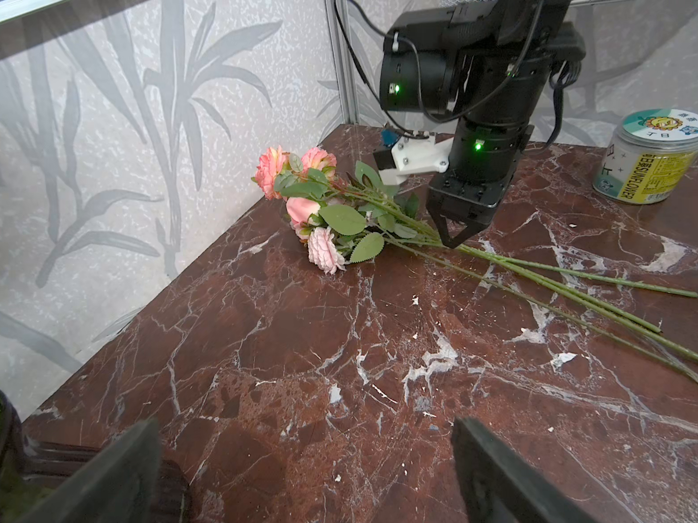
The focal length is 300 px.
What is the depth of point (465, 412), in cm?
30.6
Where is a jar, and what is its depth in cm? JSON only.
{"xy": [659, 139], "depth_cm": 36.0}
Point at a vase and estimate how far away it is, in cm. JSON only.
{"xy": [27, 465], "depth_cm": 20.0}
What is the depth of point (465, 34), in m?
0.22
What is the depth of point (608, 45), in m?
0.47
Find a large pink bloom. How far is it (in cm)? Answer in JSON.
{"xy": [323, 254], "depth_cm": 44.0}
